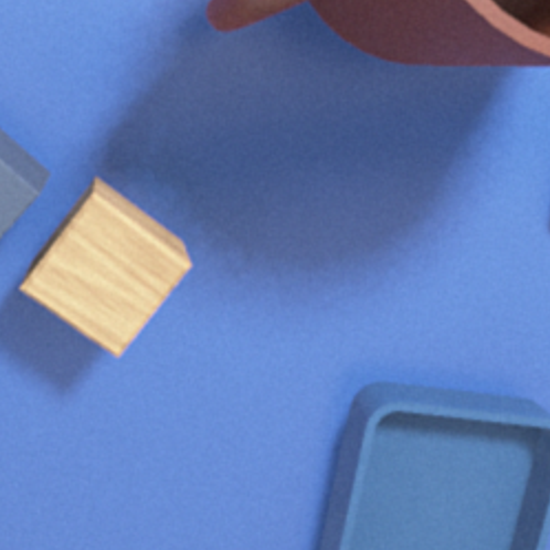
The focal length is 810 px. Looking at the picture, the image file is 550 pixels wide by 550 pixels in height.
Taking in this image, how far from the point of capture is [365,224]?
272 millimetres

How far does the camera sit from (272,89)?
25.5 cm

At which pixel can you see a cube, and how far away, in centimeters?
(107, 268), 22.4 centimeters

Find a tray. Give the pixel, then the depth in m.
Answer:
(436, 533), 0.305 m

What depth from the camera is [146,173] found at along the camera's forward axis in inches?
9.98

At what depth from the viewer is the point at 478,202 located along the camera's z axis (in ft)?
0.912

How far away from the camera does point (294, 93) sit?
0.256 meters
